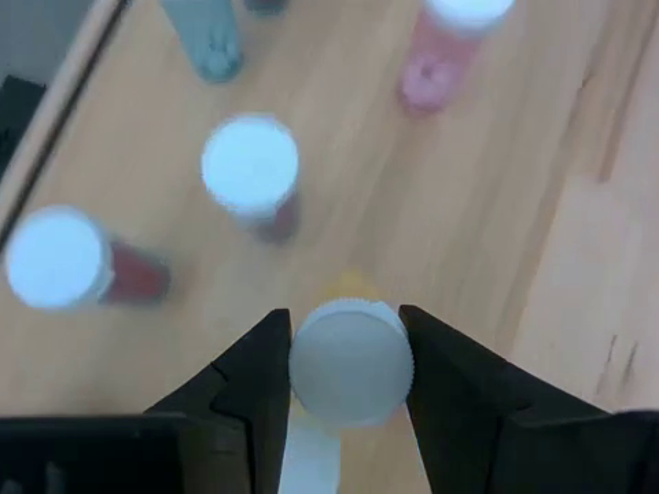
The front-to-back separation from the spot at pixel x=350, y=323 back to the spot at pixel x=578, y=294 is 13.4 cm.
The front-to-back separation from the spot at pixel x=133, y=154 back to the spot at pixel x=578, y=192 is 5.3 cm.
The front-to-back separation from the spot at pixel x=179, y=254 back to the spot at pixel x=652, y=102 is 6.8 cm.
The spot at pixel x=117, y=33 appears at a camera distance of 18.8 cm.
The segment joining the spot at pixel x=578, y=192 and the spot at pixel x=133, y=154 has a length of 21.4 cm.
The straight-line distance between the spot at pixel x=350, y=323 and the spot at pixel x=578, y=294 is 17.8 cm.
